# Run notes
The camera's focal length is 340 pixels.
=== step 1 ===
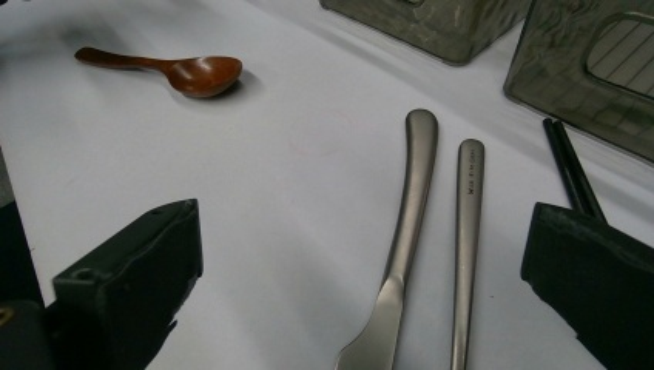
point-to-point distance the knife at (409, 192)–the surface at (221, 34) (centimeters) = 22.7
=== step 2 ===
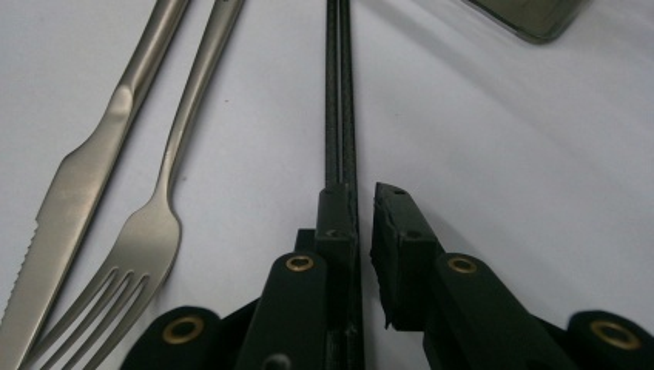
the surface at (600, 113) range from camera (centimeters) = 12.9
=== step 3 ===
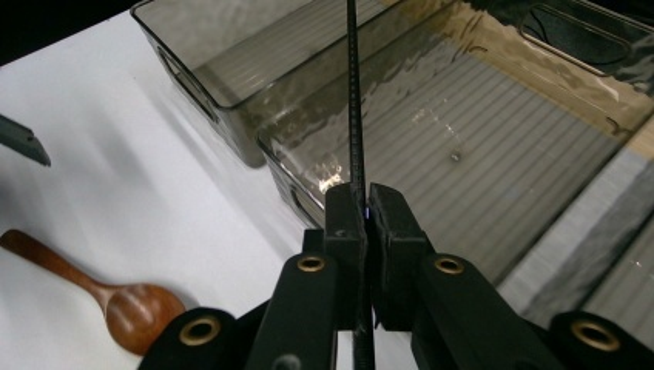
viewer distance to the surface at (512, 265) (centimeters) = 23.3
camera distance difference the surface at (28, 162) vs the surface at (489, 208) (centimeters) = 5.4
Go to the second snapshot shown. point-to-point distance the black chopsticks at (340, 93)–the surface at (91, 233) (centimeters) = 10.8
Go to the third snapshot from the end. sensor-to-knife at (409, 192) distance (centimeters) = 16.9
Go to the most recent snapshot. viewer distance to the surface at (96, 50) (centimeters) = 38.0
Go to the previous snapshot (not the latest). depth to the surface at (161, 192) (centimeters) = 12.4
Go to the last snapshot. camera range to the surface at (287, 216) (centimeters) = 26.1
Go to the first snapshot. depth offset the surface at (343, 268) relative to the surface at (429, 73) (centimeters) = -6.9
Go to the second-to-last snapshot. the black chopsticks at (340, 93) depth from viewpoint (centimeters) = 13.4
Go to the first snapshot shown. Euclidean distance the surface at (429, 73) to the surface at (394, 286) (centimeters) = 14.7
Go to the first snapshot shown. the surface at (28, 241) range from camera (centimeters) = 19.1
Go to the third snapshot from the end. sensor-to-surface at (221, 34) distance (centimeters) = 29.3
